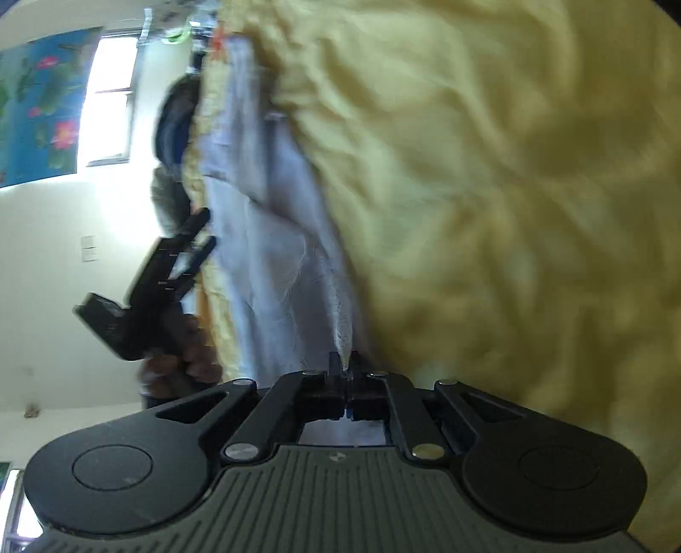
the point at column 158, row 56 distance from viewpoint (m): 1.56
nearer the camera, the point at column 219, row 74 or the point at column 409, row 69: point at column 409, row 69
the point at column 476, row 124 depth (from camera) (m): 0.08
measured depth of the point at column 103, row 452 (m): 0.05
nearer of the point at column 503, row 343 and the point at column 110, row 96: point at column 503, row 343
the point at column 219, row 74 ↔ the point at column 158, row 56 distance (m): 2.09
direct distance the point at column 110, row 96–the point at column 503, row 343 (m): 2.55
